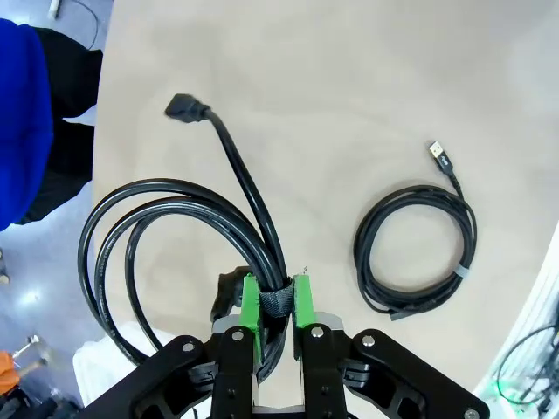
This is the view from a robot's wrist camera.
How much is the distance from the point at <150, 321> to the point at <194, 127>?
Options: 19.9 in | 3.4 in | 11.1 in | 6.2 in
11.1 in
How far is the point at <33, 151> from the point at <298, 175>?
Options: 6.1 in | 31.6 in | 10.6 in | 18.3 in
18.3 in
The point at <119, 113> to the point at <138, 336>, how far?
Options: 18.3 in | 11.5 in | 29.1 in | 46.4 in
11.5 in
